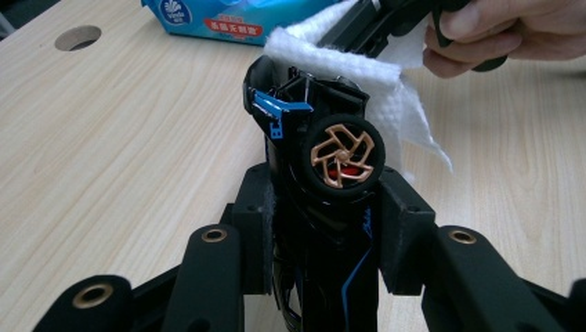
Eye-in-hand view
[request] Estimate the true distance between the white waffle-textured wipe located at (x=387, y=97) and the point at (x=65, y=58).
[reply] 34.9cm
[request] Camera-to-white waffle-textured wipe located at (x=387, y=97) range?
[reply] 11.6cm
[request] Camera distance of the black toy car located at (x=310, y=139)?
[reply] 7.9cm
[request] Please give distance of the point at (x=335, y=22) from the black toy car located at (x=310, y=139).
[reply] 7.1cm
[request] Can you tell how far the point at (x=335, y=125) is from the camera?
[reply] 8.0cm
